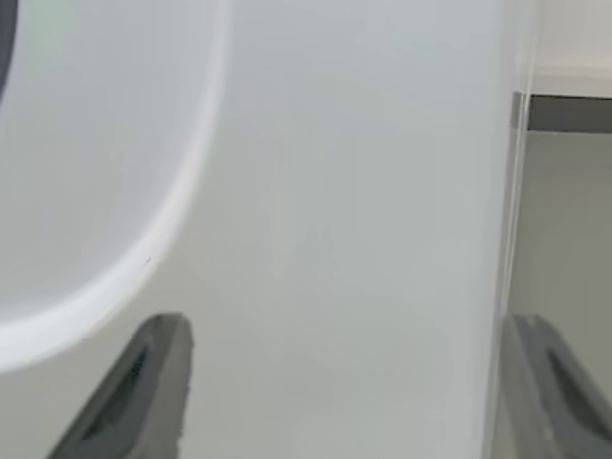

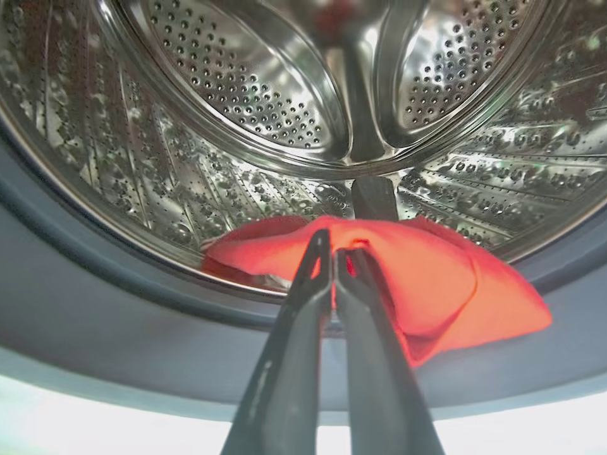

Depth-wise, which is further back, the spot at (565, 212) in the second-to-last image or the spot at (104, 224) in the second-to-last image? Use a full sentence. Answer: Checking the spot at (565, 212) in the second-to-last image against the spot at (104, 224) in the second-to-last image, the farther from the camera turns out to be the spot at (565, 212) in the second-to-last image.
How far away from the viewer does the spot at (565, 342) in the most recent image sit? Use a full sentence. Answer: Along the camera's viewing axis, the spot at (565, 342) in the most recent image is 16.2 cm out.
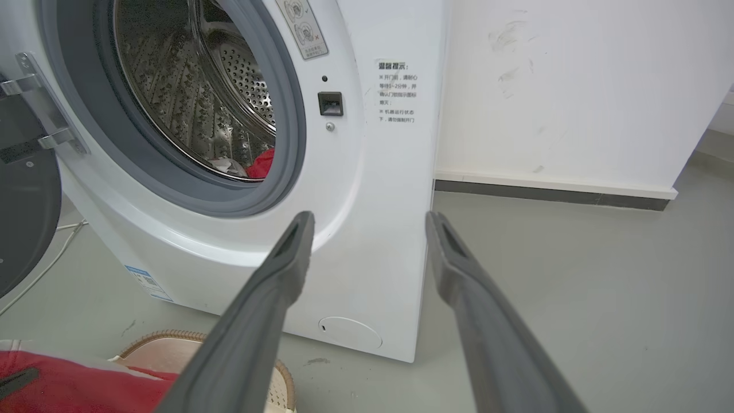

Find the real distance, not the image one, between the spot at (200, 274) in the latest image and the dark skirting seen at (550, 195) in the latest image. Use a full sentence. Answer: The segment joining the spot at (200, 274) in the latest image and the dark skirting seen at (550, 195) in the latest image has a length of 95.5 cm.
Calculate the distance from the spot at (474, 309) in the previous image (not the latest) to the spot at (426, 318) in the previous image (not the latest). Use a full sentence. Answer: The estimated distance from the spot at (426, 318) in the previous image (not the latest) to the spot at (474, 309) in the previous image (not the latest) is 2.8 cm.
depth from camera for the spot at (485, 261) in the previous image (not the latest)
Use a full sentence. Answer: In camera coordinates, the spot at (485, 261) in the previous image (not the latest) has a depth of 13.8 cm.
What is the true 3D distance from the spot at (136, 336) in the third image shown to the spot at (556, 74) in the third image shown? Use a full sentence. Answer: The real-world distance between the spot at (136, 336) in the third image shown and the spot at (556, 74) in the third image shown is approximately 116.4 cm.
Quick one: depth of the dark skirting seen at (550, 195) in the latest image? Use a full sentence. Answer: The z-distance from the camera to the dark skirting seen at (550, 195) in the latest image is 86.5 cm.
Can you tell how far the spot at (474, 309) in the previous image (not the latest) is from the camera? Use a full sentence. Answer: In camera coordinates, the spot at (474, 309) in the previous image (not the latest) has a depth of 14.1 cm.
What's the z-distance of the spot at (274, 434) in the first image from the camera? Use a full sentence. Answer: Along the camera's viewing axis, the spot at (274, 434) in the first image is 32.2 cm out.
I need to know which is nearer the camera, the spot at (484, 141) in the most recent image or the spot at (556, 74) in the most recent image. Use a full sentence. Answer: Between the spot at (484, 141) in the most recent image and the spot at (556, 74) in the most recent image, the lens is nearest to the spot at (556, 74) in the most recent image.
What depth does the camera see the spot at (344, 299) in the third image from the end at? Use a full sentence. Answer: Along the camera's viewing axis, the spot at (344, 299) in the third image from the end is 25.8 cm out.
